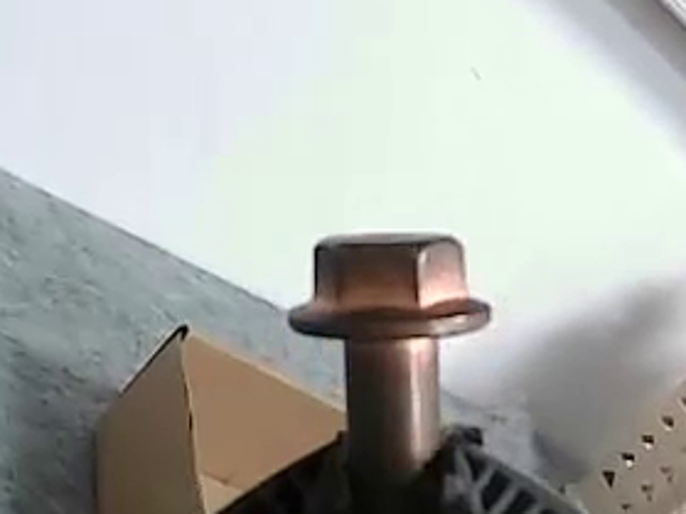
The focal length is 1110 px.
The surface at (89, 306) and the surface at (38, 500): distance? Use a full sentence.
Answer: The estimated distance from the surface at (38, 500) to the surface at (89, 306) is 12.1 centimetres.
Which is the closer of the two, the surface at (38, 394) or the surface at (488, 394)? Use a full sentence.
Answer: Depth-wise, of the surface at (38, 394) and the surface at (488, 394), the nearer is the surface at (38, 394).
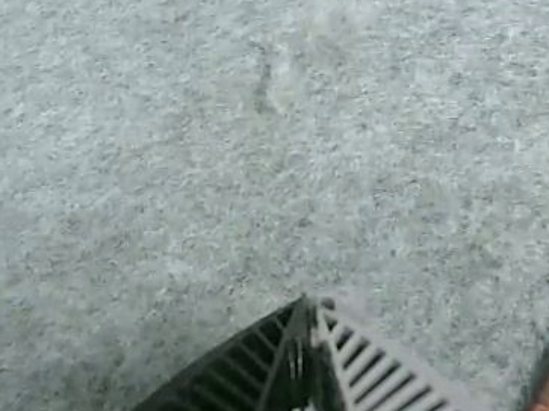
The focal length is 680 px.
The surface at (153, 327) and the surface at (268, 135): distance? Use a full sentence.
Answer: The estimated distance from the surface at (268, 135) to the surface at (153, 327) is 8.6 centimetres.
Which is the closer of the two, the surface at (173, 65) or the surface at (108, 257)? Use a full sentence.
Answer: Depth-wise, of the surface at (173, 65) and the surface at (108, 257), the nearer is the surface at (108, 257).
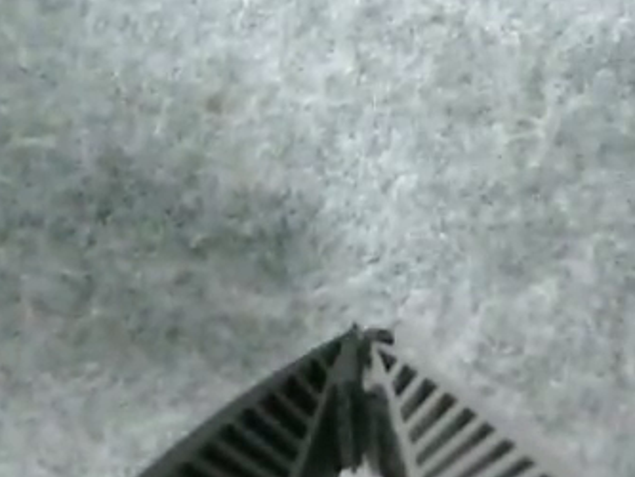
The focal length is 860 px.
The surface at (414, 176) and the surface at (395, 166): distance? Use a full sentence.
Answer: The estimated distance from the surface at (395, 166) to the surface at (414, 176) is 0.4 centimetres.
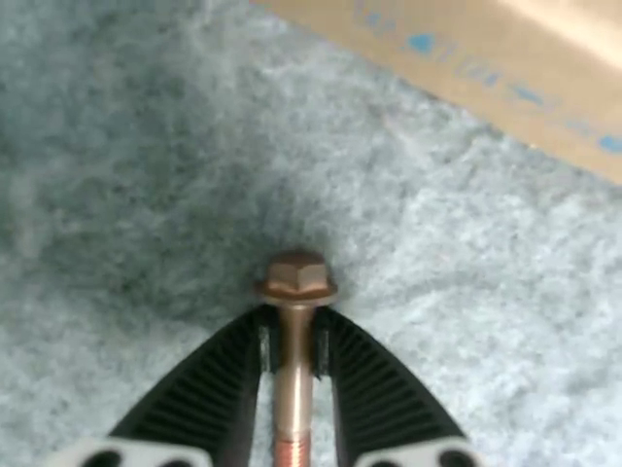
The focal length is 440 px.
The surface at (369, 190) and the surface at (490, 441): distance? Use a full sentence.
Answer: The estimated distance from the surface at (490, 441) to the surface at (369, 190) is 7.8 centimetres.
